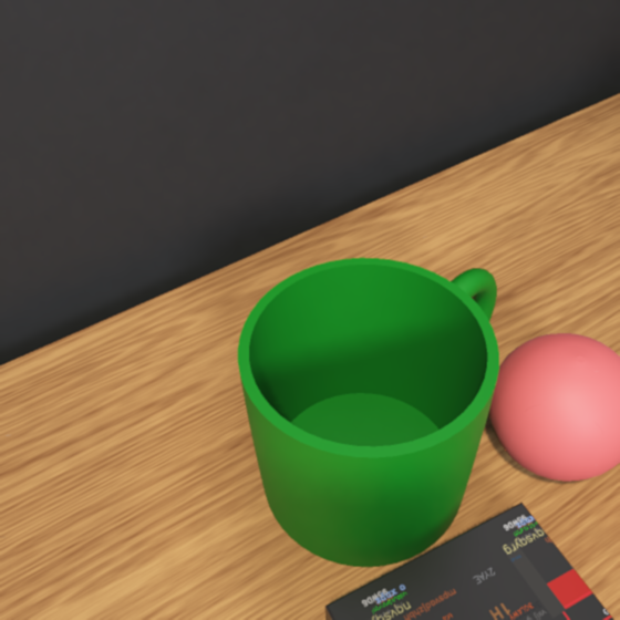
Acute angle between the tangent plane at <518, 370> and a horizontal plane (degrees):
48
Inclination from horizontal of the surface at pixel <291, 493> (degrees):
89
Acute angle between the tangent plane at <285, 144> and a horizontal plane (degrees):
90
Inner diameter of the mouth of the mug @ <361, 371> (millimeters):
78
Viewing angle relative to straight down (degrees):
44
